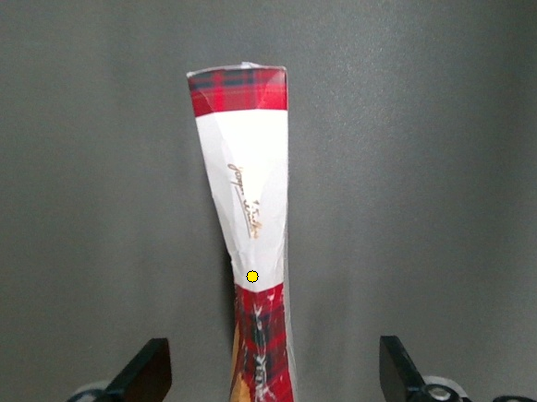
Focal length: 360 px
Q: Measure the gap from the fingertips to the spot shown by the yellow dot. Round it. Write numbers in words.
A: four centimetres
